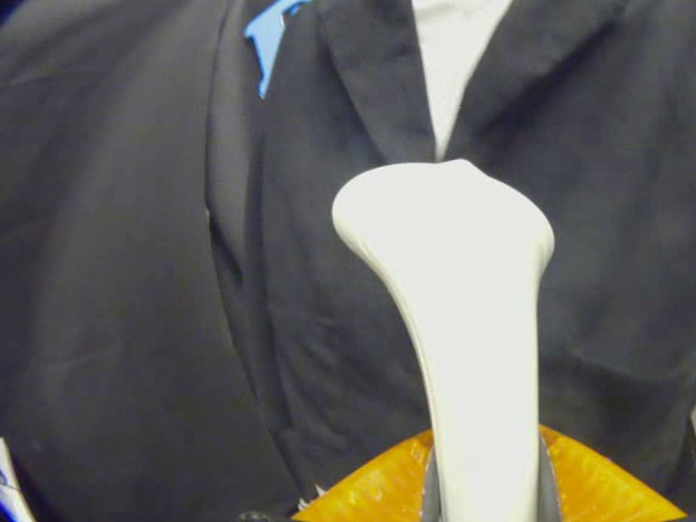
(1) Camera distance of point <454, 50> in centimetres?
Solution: 22.6
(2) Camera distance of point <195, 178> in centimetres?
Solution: 84.6
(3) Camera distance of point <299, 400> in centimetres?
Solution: 33.8
